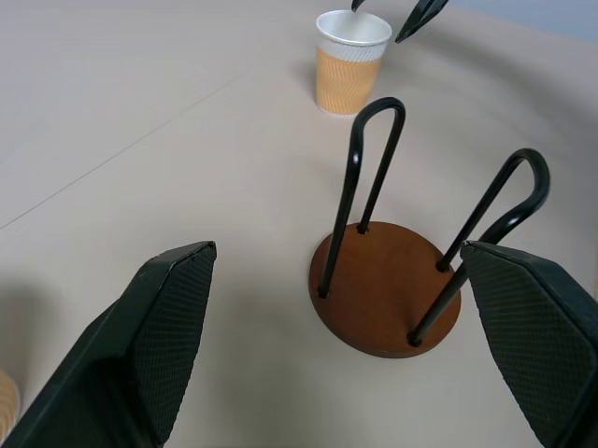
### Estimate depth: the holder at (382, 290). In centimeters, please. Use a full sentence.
The z-distance from the camera to the holder at (382, 290) is 23.9 centimeters.

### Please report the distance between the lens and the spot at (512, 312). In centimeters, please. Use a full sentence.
The range from the camera to the spot at (512, 312) is 7.9 centimeters.

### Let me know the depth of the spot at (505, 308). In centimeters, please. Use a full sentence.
The range from the camera to the spot at (505, 308) is 8.2 centimeters.

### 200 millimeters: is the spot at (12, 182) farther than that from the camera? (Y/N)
Y

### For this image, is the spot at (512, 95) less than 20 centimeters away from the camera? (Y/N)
N

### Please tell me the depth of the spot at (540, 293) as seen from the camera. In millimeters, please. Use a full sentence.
The estimated depth of the spot at (540, 293) from the camera is 69 millimeters.

